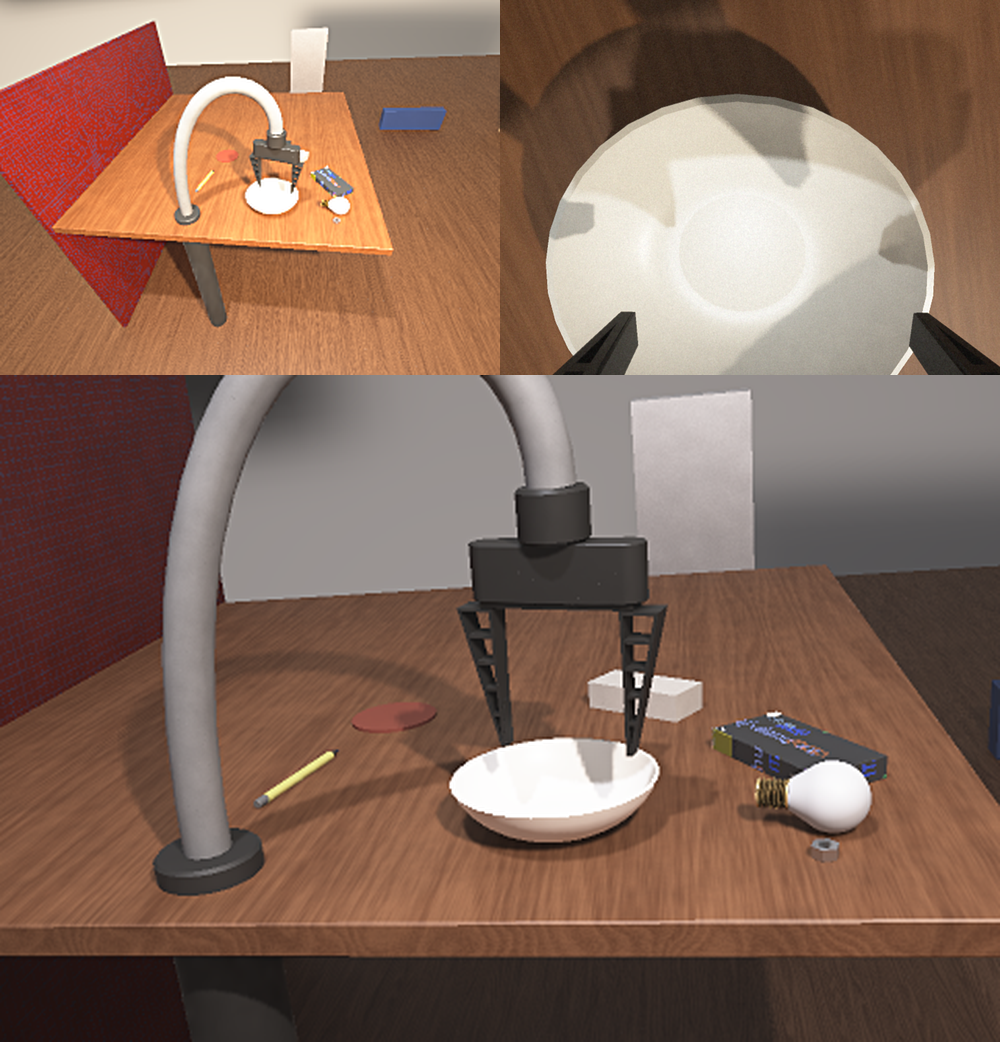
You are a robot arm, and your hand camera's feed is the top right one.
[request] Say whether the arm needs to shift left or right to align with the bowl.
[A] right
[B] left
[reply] [B] left
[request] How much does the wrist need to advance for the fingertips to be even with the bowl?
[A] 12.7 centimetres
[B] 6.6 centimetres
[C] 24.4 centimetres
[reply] [B] 6.6 centimetres
